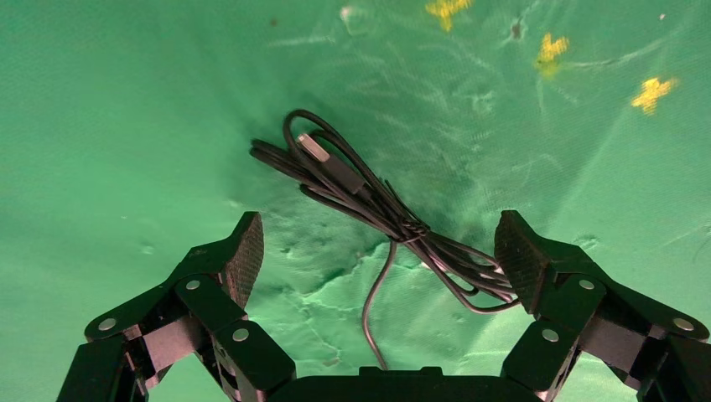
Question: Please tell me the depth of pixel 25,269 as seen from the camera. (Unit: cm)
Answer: 15.0 cm.

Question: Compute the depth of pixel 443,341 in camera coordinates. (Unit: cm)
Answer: 20.5 cm.

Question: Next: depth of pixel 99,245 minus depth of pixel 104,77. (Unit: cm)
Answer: 3.2 cm.

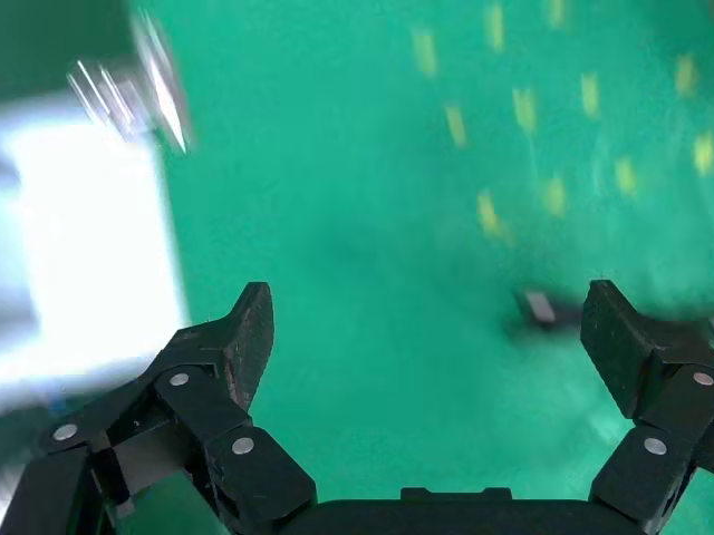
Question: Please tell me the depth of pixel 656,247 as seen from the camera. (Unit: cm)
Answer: 26.1 cm.

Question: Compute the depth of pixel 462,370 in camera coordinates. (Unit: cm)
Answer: 25.6 cm.

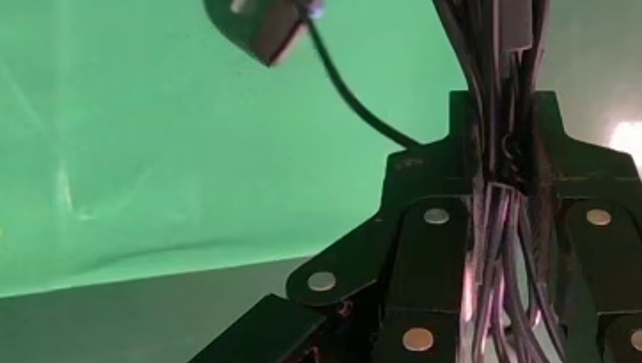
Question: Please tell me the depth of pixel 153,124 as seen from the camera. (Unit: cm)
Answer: 39.7 cm.

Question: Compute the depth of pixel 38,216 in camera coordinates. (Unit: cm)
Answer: 40.4 cm.

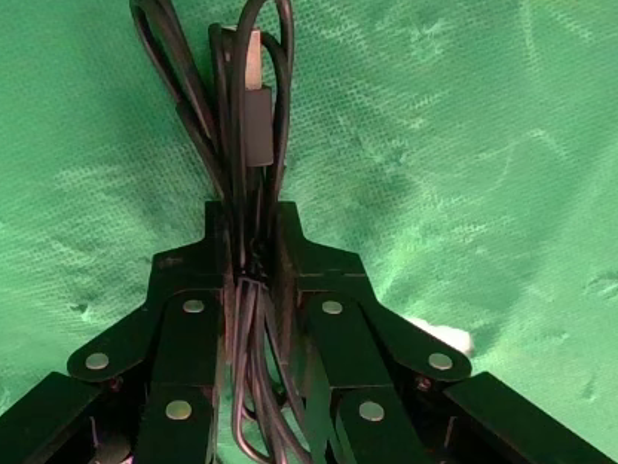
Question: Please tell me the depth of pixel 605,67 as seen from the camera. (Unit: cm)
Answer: 15.5 cm.

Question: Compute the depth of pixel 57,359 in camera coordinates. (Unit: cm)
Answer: 16.6 cm.

